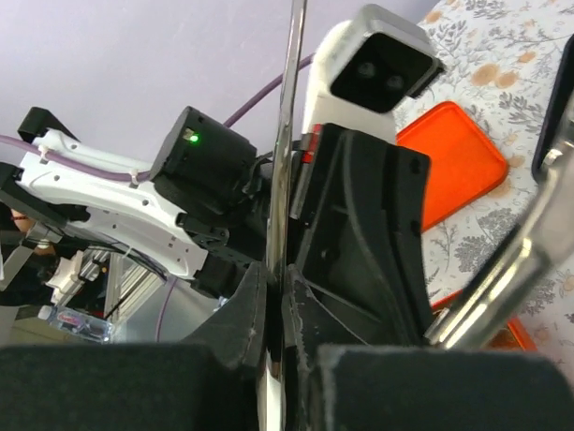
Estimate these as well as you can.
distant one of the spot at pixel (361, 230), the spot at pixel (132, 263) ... spot at pixel (132, 263)
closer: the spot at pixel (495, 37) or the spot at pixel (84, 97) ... spot at pixel (495, 37)
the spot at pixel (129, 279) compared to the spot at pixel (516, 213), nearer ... spot at pixel (516, 213)
